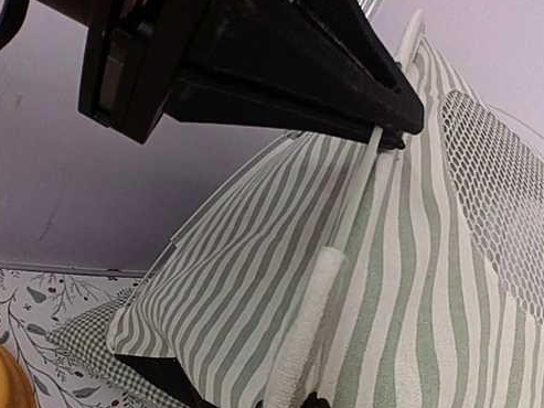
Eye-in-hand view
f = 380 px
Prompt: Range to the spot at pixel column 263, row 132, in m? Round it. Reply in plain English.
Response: The distance between the lens and the spot at pixel column 263, row 132 is 0.64 m.

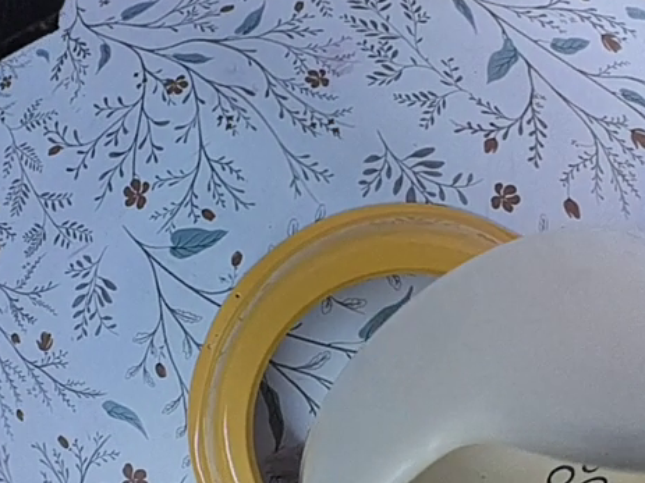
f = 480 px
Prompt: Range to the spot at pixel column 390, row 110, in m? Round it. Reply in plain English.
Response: The distance between the lens and the spot at pixel column 390, row 110 is 0.26 m.

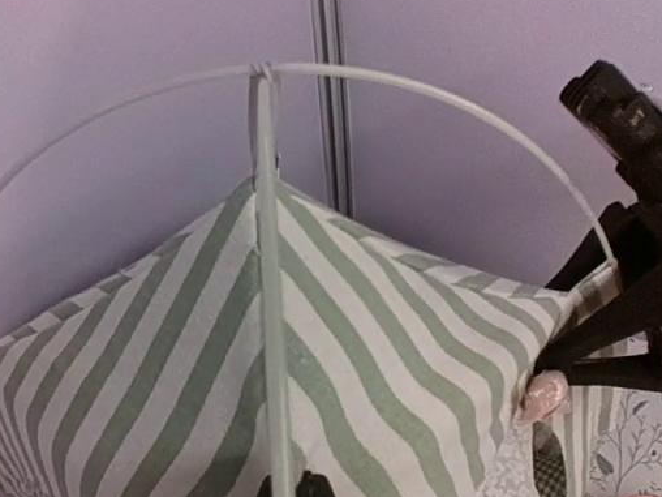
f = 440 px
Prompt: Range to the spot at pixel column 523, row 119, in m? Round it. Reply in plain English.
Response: The distance between the lens and the spot at pixel column 523, row 119 is 0.51 m.

